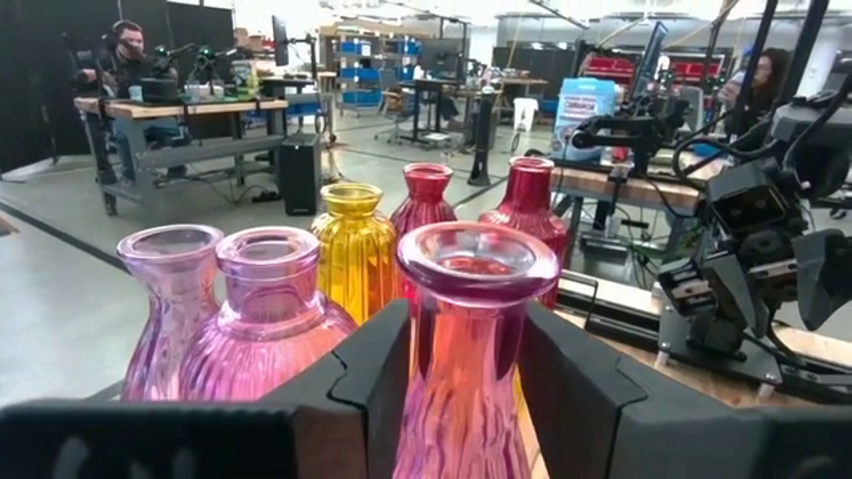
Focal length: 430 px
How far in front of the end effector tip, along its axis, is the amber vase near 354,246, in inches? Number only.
5.2
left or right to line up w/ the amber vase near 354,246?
left
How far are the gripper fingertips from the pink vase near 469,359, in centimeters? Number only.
1.6
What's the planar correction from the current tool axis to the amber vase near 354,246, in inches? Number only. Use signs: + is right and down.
(-2.1, 1.2)
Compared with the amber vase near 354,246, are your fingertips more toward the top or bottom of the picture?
bottom
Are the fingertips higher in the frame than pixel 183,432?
yes
